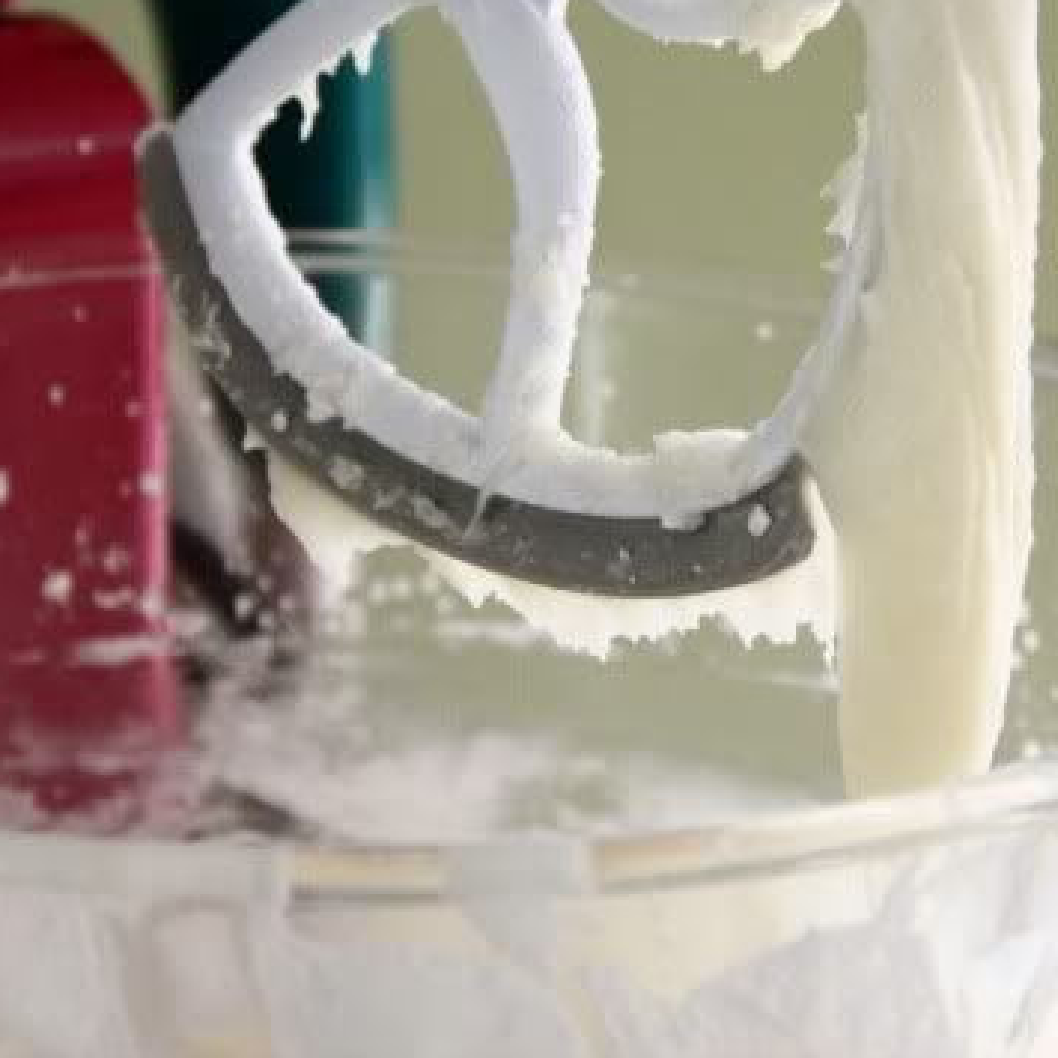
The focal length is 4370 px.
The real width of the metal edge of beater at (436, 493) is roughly 11 mm.
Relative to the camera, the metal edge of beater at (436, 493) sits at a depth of 617 mm.
